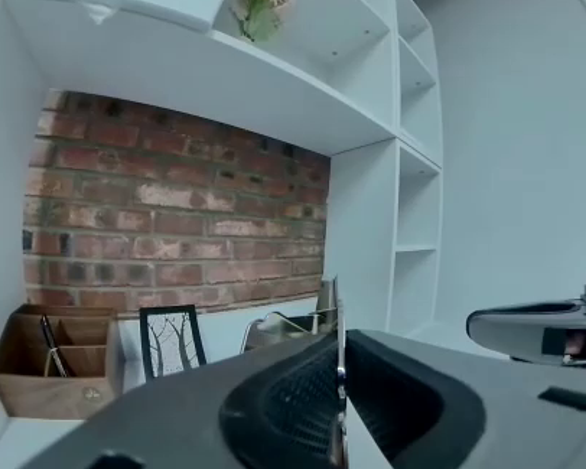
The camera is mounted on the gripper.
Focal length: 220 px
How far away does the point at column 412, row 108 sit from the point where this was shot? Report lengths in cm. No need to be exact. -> The camera is 65cm from the point at column 412, row 108.
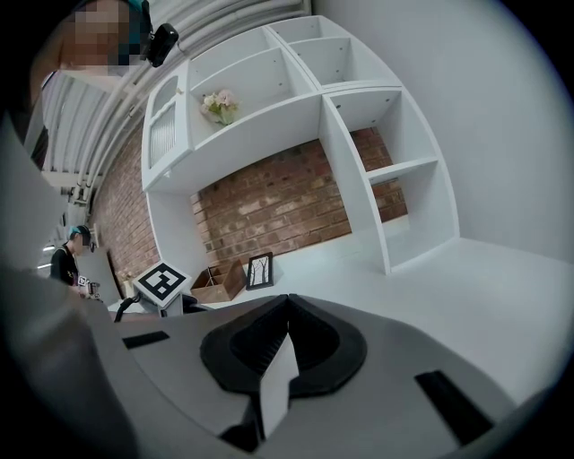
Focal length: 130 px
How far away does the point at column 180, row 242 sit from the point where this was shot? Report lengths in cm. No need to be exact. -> The camera is 50cm from the point at column 180, row 242.
